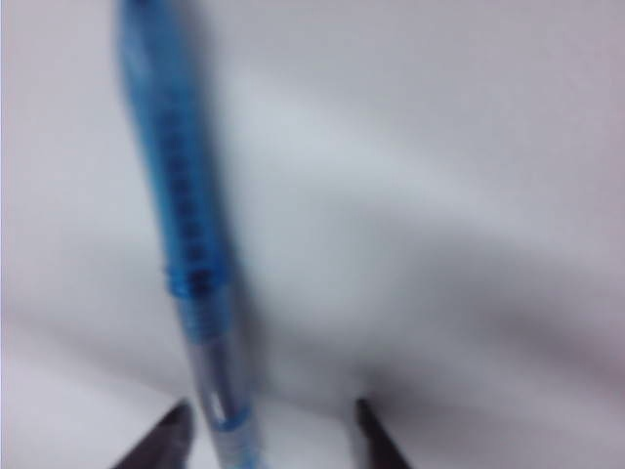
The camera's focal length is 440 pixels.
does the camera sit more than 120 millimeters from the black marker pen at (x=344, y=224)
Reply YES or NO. not in frame
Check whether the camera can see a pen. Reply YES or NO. YES
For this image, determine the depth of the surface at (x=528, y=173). 71 millimeters
